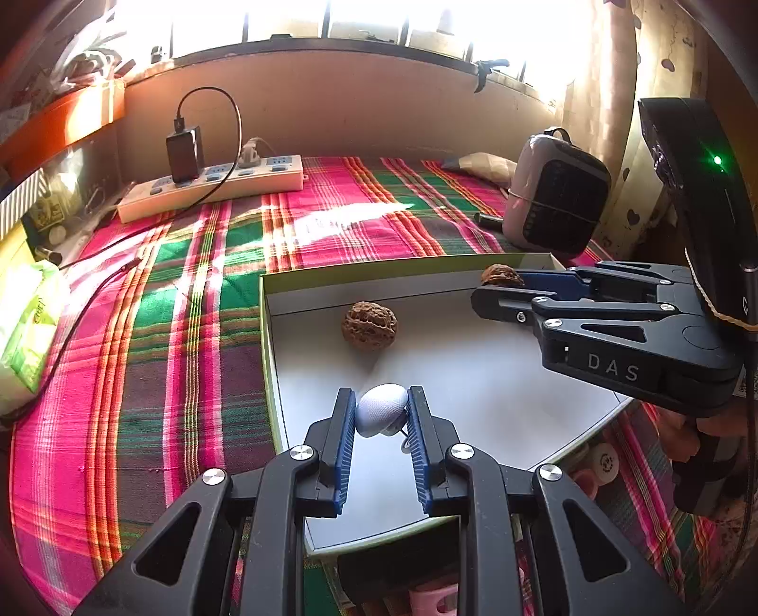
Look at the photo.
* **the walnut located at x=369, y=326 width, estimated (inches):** 1.2
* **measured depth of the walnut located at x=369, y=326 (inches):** 6.2
